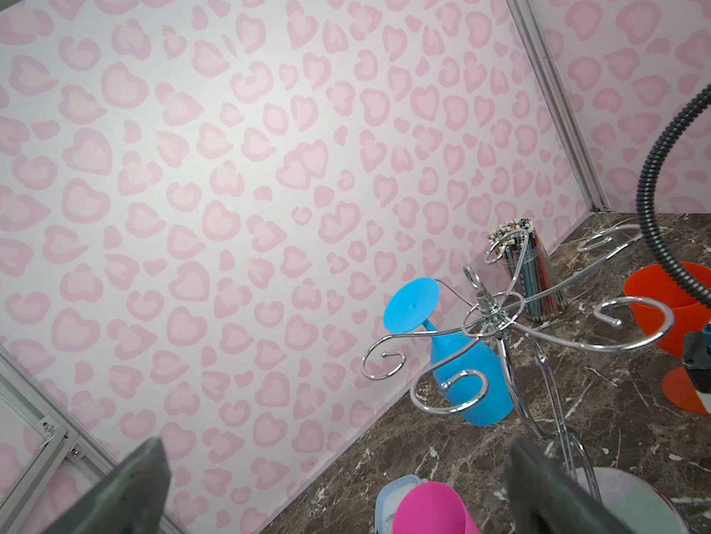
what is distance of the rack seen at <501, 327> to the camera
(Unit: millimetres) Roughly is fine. About 308 mm.
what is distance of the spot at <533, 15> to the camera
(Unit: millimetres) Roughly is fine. About 813 mm.
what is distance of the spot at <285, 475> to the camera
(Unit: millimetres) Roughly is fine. About 753 mm.
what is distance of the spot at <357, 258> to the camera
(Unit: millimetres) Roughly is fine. About 761 mm.
